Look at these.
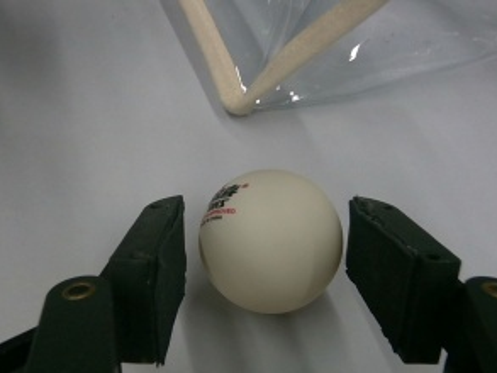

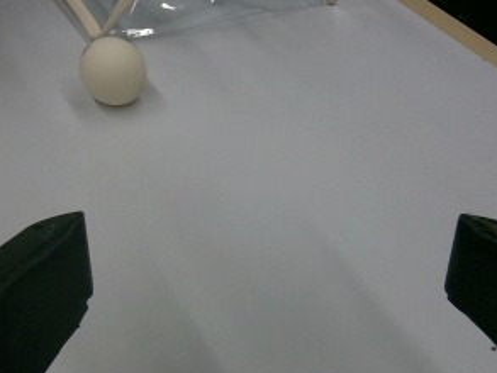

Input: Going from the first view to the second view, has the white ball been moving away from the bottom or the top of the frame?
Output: The bottom
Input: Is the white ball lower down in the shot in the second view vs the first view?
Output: No
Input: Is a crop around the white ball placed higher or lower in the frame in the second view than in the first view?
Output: Higher
